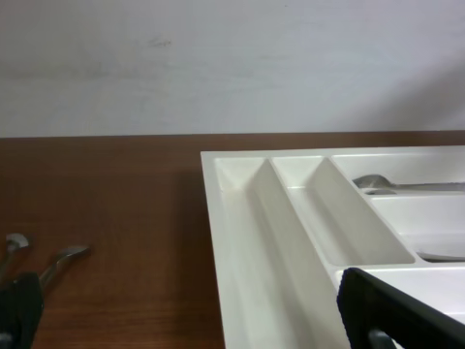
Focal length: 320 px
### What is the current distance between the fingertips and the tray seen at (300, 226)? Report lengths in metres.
It measures 0.240 meters.

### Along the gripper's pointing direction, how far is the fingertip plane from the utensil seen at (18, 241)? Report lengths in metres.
0.212 meters or so.

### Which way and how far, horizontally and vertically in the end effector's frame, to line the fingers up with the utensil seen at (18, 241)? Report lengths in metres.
You'd move 0.196 meters left and 0.150 meters down.

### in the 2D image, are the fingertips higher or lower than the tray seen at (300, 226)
The fingertips are lower in the 2D image.

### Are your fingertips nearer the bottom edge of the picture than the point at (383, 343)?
No.

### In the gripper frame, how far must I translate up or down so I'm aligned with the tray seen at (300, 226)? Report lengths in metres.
It's 0.109 meters down in the gripper's frame.

